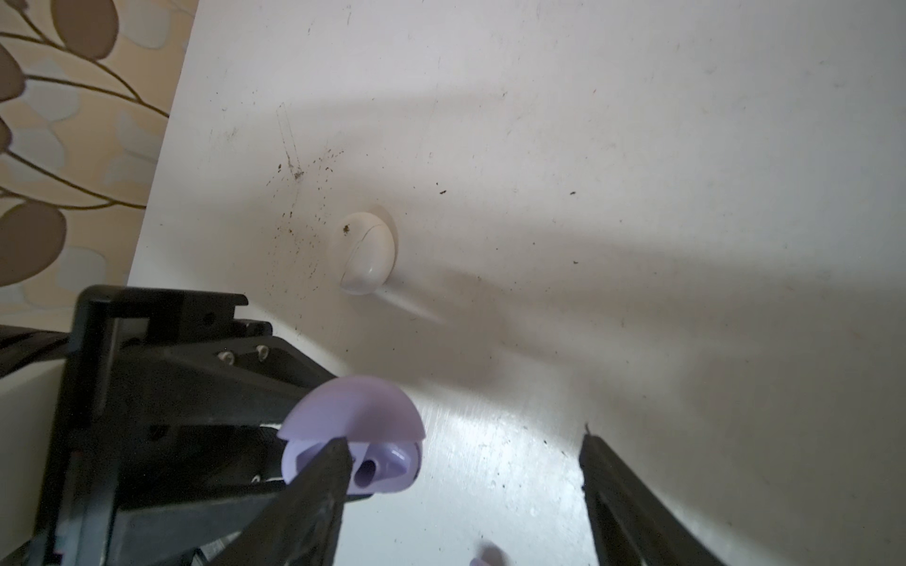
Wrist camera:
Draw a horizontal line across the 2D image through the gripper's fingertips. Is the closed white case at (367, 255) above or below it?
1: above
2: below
1
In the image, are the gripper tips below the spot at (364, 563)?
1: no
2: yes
1
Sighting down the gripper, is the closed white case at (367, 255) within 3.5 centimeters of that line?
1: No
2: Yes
1
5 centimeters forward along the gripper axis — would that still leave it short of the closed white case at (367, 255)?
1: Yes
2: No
1
